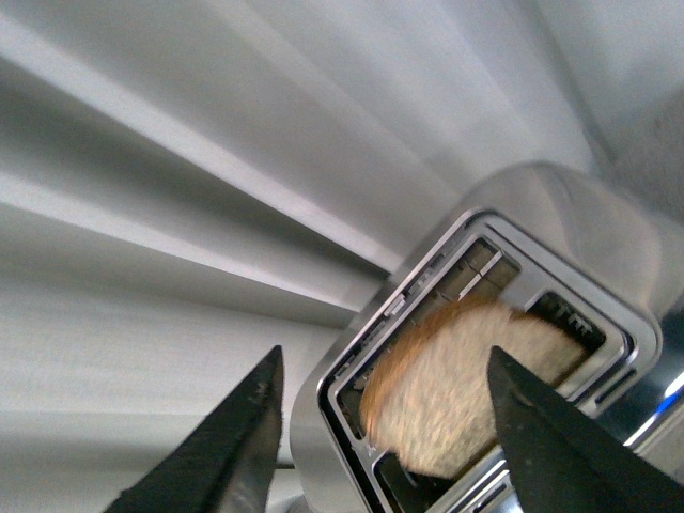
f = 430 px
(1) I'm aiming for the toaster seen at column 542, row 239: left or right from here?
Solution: Right.
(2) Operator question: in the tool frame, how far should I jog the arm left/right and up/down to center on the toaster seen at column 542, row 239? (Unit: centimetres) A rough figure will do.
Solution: Right by 9 cm, down by 3 cm.
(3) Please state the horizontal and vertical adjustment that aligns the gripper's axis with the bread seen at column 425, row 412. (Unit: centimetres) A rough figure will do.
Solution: Right by 3 cm, down by 10 cm.
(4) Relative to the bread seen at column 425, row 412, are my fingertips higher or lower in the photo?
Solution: Higher.
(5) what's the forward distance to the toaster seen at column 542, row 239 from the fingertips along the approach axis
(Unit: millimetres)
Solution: 119 mm.
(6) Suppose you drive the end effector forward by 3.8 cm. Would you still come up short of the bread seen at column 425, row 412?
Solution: Yes.
